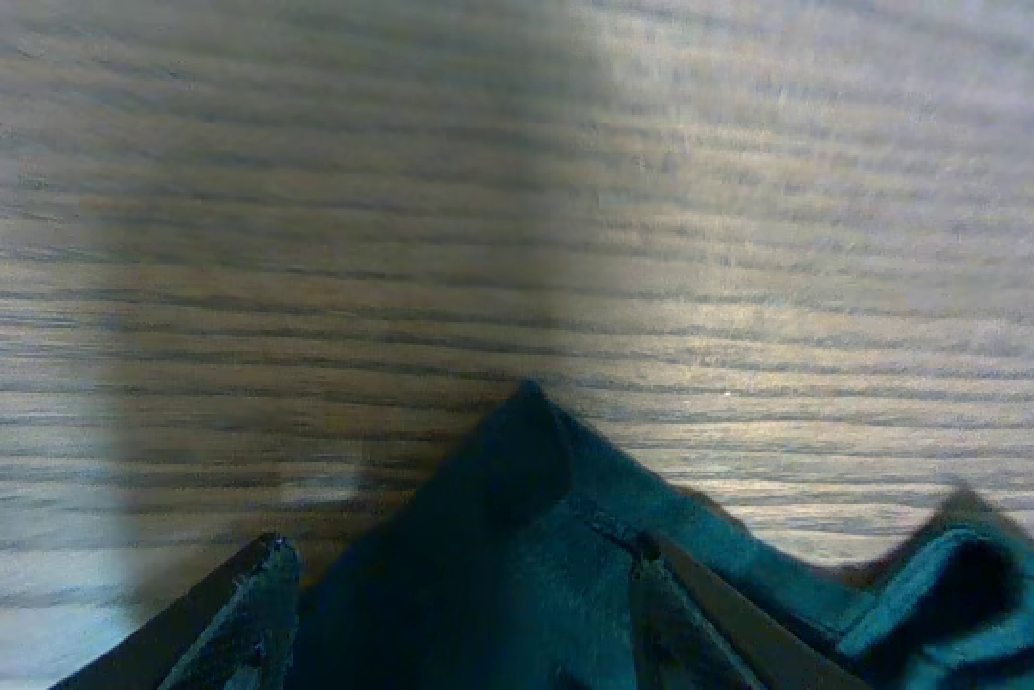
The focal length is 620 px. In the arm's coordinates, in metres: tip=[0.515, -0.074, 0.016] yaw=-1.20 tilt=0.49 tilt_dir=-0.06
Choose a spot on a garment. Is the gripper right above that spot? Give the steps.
Garment: pixel (512, 591)
Where the gripper would land: (421, 525)
Offset right in the picture ≈ 0.018 m
Offset up in the picture ≈ -0.014 m
Picture right, in the arm's axes = (cos(yaw), sin(yaw)) = (cos(-1.20), sin(-1.20)) = (0.362, -0.932)
Picture up, in the arm's axes = (-sin(yaw), cos(yaw)) = (0.932, 0.362)
Move = offset right × picture right + offset up × picture up = 0.018 × (0.362, -0.932) + (-0.014) × (0.932, 0.362) = (-0.007, -0.022) m
Target = tip + move = (0.515, -0.074) + (-0.007, -0.022) = (0.508, -0.096) m
Distance to move = √((-0.007)² + (-0.022)²) = 0.023 m
Lined up (within 0.02 m)? 0.023 ≥ 0.02, so no
